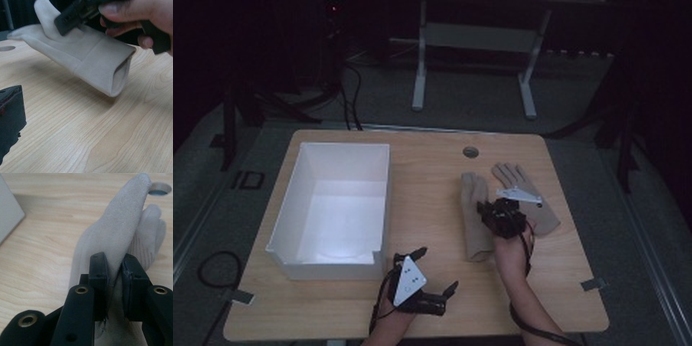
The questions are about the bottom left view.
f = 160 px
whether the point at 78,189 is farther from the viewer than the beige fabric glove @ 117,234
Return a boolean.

true

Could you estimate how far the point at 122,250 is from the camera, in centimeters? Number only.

9.5

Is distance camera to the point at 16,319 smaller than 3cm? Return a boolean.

false

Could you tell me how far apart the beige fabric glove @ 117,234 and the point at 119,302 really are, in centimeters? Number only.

4.1

